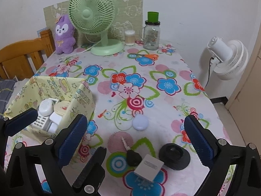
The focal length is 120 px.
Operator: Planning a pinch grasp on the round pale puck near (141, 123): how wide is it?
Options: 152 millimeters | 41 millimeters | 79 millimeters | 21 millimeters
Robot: 41 millimeters
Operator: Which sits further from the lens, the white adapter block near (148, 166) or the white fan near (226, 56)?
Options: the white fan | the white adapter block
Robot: the white fan
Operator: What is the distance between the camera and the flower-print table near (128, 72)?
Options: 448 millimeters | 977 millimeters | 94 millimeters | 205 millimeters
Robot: 448 millimeters
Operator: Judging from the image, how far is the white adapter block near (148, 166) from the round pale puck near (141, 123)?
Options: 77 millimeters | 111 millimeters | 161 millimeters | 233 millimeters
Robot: 111 millimeters
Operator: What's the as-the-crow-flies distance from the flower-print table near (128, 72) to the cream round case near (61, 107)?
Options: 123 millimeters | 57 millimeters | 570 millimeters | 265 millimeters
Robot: 265 millimeters
